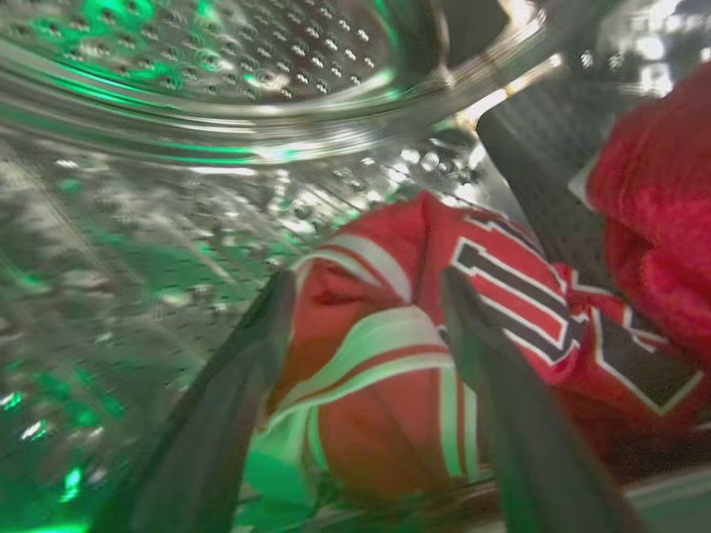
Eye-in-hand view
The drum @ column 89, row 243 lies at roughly 208 millimetres from the camera.
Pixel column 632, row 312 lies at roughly 145 millimetres from the camera.
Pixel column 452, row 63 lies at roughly 285 millimetres from the camera.
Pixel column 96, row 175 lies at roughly 227 millimetres from the camera.
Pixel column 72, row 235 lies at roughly 205 millimetres from the camera.
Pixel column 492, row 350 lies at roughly 74 millimetres from the camera.
